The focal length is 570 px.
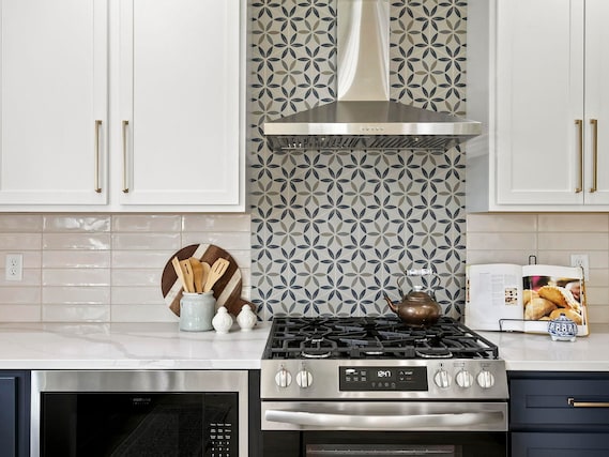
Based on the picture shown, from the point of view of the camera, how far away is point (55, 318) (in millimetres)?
2487

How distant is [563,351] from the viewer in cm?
194

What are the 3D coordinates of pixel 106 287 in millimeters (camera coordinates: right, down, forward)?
(-874, 260, 2491)

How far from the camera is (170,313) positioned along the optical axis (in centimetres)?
250

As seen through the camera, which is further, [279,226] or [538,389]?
[279,226]

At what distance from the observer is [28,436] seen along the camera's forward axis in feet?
6.02

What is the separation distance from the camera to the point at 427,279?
8.22 ft

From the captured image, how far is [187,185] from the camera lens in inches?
83.3

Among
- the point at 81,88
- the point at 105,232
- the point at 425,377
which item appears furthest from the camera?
the point at 105,232

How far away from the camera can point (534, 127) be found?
215 centimetres

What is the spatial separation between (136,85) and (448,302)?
5.20 feet

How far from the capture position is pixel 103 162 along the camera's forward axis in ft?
6.96

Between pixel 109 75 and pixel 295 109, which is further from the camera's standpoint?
pixel 295 109

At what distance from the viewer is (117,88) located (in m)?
2.11

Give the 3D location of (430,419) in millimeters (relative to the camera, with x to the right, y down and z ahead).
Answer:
(390, 588, 1750)

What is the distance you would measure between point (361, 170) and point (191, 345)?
1055mm

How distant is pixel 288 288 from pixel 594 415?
1.25 m

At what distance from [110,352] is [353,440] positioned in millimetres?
851

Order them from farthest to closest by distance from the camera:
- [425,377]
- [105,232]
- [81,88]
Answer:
[105,232] → [81,88] → [425,377]

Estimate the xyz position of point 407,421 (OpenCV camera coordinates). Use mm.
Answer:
(317, 594, 1750)

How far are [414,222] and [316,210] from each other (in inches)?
17.3

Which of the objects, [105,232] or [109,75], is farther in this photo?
[105,232]

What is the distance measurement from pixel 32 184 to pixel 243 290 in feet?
3.11
